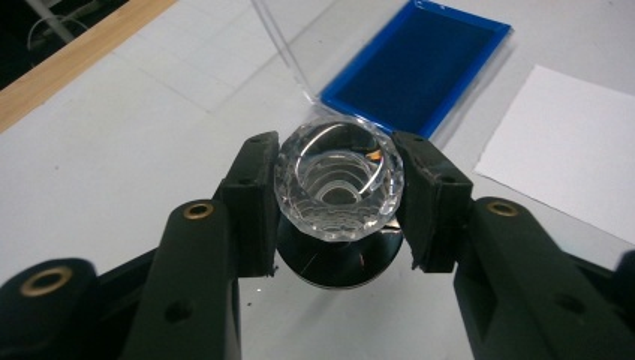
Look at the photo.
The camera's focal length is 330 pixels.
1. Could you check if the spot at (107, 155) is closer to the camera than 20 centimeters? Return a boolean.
false
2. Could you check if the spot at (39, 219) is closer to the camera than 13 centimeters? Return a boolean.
false
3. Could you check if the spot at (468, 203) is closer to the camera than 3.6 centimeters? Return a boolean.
false
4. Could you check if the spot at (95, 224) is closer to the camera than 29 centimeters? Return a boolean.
true
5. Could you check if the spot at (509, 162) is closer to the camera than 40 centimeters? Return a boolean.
true
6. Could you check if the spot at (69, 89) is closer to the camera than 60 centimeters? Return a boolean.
true
